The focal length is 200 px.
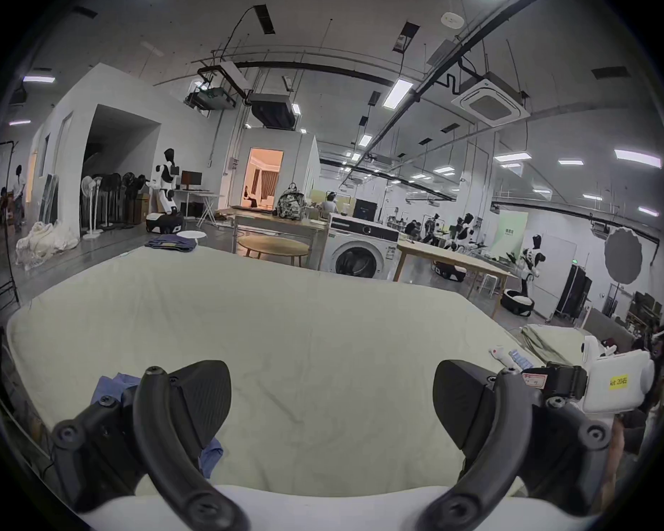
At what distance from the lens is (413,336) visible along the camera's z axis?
67.1cm

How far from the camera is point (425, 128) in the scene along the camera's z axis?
6.843 meters

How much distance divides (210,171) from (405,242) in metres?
6.042

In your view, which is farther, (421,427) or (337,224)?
(337,224)

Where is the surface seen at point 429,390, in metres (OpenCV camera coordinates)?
(0.256, 0.326, 0.427)

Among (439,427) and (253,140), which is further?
(253,140)

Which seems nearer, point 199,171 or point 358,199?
point 199,171

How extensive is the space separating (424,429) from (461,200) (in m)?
7.514

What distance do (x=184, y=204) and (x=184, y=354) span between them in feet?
18.760

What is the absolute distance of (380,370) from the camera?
48.7 centimetres

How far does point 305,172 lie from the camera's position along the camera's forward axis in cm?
605.4

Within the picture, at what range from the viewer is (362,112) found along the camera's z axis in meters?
6.874

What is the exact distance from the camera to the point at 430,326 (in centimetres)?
76.2

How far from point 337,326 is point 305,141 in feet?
21.875

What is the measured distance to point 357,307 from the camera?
2.650ft

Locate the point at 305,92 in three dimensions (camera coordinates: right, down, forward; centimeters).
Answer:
(-100.1, -658.6, 586.7)

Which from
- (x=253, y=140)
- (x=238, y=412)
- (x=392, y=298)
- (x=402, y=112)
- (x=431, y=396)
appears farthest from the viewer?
(x=253, y=140)

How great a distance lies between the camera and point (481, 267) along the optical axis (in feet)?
5.834

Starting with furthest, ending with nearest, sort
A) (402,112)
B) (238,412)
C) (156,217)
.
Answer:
(402,112) → (156,217) → (238,412)

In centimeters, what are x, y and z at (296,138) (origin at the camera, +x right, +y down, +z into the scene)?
(-114.2, -408.4, 566.4)

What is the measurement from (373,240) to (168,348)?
153.8 centimetres

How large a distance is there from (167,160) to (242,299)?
150.52 inches

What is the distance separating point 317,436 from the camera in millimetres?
281
